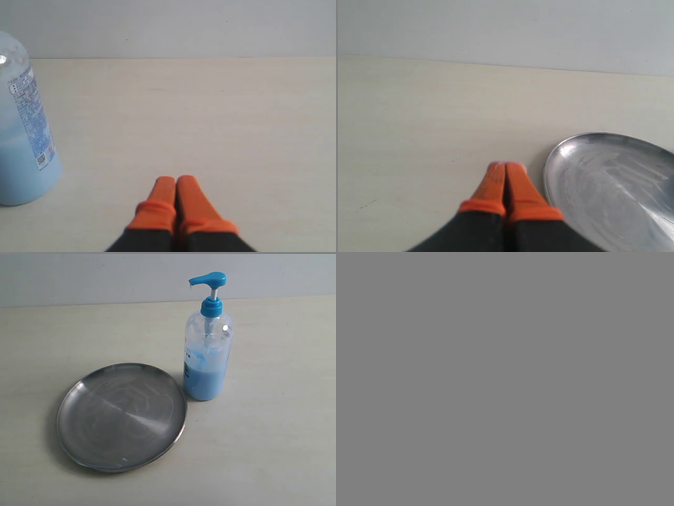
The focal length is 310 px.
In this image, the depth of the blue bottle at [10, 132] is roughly 31.5 cm.
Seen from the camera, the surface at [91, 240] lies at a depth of 33.3 cm.
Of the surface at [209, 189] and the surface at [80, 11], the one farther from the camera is the surface at [80, 11].
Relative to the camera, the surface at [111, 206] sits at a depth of 36.8 cm.
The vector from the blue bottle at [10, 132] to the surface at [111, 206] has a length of 13.7 cm.
